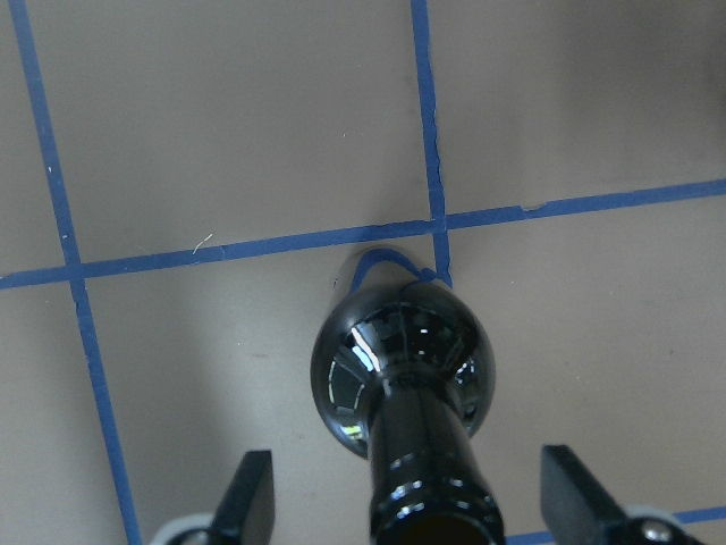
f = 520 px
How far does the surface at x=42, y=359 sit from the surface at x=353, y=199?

About 23.8 cm.

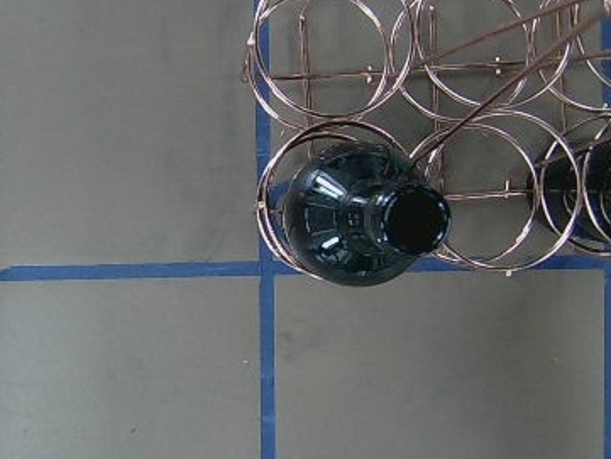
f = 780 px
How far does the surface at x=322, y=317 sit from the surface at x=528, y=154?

About 18.0 cm.

